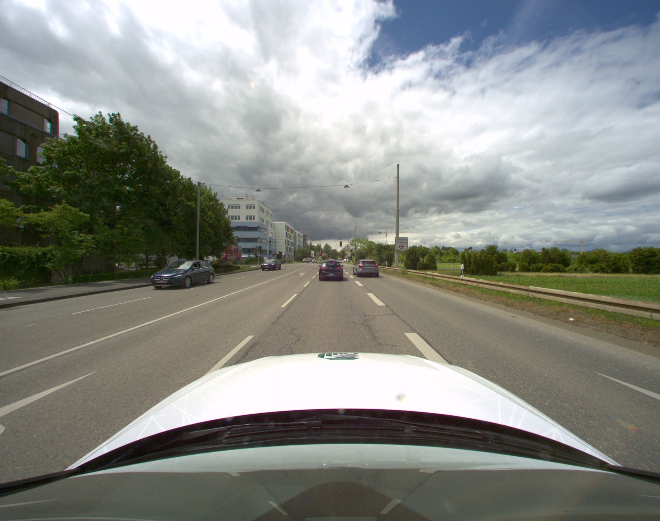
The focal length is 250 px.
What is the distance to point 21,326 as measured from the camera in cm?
603

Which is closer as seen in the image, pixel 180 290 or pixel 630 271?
pixel 180 290

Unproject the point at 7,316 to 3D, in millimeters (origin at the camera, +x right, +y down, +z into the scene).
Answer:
(-9591, 1663, 7242)

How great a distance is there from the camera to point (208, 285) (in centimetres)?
1557

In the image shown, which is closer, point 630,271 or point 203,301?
point 203,301

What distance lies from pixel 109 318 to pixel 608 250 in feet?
247

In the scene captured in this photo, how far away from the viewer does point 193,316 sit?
677 centimetres

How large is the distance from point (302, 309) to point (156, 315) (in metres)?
4.09

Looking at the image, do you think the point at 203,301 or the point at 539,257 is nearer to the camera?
the point at 203,301

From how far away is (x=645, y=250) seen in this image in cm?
4942

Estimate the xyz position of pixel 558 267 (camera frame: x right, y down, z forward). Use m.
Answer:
(43.86, 1.61, 48.43)

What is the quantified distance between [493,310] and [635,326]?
9.12ft

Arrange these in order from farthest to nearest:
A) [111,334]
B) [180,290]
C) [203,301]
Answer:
[180,290] → [203,301] → [111,334]

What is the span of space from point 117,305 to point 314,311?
734cm

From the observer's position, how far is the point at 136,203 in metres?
18.8

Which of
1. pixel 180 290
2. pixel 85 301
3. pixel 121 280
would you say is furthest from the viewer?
pixel 121 280

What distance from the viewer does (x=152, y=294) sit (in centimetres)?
1162

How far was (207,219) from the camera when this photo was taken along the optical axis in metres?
33.3

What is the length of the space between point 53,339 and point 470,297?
11.1 m

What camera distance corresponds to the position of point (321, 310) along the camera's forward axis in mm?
7358

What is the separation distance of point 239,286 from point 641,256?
75561mm

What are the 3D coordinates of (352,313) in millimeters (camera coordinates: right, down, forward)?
(493, 1520, 6958)

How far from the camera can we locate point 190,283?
1418cm
